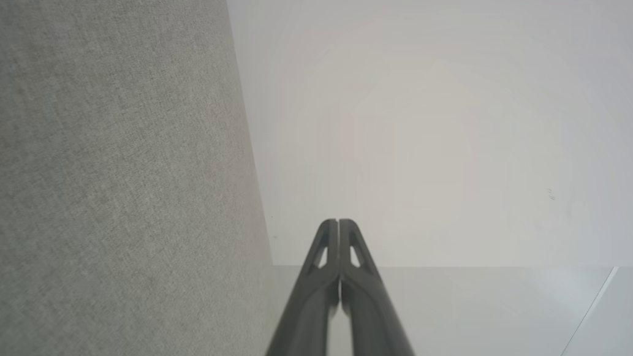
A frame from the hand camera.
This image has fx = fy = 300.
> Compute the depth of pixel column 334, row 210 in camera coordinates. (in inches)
about 28.6 in
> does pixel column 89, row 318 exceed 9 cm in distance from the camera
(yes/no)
yes
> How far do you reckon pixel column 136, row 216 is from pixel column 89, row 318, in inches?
about 2.4 in
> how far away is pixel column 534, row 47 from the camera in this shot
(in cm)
about 47.2 cm
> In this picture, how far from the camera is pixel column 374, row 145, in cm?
about 63.2 cm
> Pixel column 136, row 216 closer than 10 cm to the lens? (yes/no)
no
